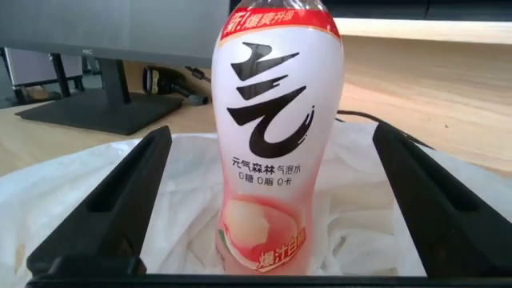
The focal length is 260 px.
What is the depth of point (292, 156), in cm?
12.6
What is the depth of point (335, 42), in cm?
11.4
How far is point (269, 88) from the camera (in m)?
0.109
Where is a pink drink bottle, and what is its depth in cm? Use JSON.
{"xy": [278, 63], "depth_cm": 10.6}
